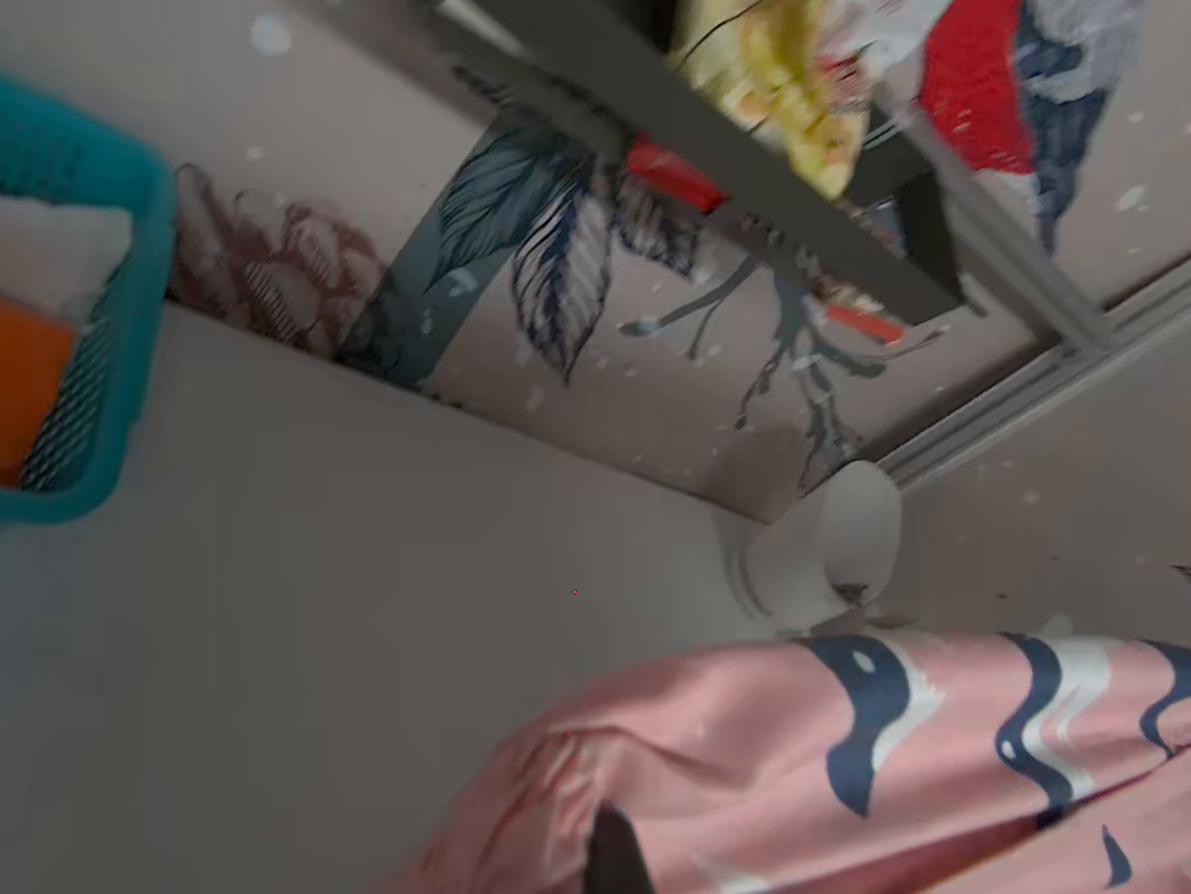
In order to be centred horizontally, the basket at (28,143) would have to be shifted to the right.
Left/right direction to push the white cup to the basket at (28,143): left.
In image terms, the vertical direction the white cup must move to reach the basket at (28,143) is up.
